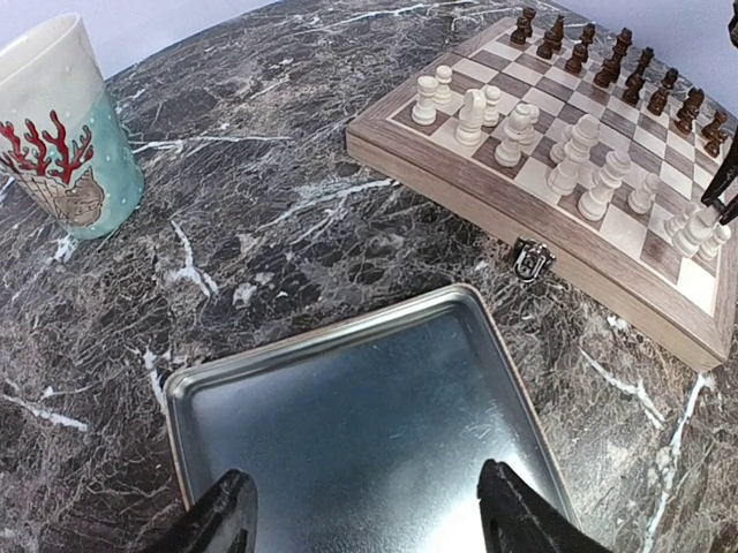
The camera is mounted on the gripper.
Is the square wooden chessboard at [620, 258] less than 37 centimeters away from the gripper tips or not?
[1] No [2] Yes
2

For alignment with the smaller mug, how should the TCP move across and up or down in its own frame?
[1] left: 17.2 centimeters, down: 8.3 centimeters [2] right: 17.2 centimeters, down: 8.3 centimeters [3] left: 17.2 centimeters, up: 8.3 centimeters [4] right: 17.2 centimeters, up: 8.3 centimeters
3

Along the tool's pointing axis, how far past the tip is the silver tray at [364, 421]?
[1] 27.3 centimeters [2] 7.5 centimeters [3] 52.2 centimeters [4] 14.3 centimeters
2

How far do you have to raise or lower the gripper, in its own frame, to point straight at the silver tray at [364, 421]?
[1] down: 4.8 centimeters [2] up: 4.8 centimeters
1

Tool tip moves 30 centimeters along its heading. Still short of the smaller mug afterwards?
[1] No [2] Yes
1

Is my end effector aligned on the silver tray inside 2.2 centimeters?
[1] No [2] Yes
1

